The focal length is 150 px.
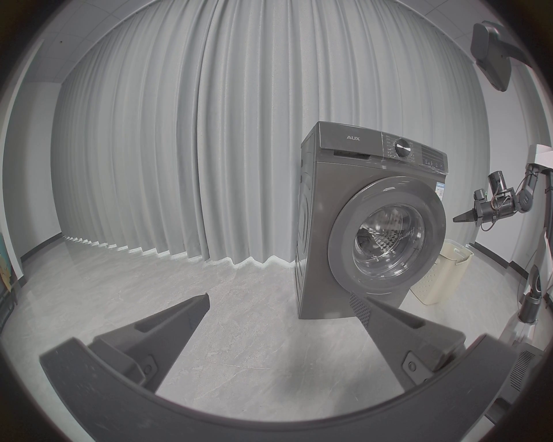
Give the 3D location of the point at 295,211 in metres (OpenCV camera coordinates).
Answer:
(0.133, -0.061, 0.985)

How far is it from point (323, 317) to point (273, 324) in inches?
9.61

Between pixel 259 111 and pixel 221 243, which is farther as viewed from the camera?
pixel 221 243

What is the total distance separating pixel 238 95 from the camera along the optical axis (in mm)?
770

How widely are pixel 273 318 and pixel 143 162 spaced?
4.557 feet

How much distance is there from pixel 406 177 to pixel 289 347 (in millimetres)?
816

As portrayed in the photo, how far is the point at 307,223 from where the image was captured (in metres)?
0.550

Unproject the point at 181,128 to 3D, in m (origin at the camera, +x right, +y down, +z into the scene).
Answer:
(-0.632, -0.623, 0.800)

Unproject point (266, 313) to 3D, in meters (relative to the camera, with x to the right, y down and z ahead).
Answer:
(-0.046, 0.483, 0.711)

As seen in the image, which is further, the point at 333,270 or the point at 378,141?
the point at 333,270

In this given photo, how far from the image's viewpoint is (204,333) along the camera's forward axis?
56.3 cm

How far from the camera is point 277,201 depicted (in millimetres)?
1013

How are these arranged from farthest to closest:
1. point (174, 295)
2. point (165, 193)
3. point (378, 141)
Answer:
1. point (165, 193)
2. point (174, 295)
3. point (378, 141)

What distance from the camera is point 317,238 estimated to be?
50.1cm

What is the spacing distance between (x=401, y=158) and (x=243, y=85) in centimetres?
99.0

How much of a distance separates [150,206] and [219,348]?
112.9 centimetres

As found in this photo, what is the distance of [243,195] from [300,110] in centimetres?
67.7

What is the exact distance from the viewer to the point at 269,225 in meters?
1.081

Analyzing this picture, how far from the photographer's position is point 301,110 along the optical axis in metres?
0.812

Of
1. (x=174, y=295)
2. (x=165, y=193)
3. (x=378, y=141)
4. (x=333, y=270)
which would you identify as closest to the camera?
(x=378, y=141)

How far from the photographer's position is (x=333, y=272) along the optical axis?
0.513 meters

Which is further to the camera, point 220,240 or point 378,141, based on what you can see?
point 220,240

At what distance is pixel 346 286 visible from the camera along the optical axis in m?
0.550
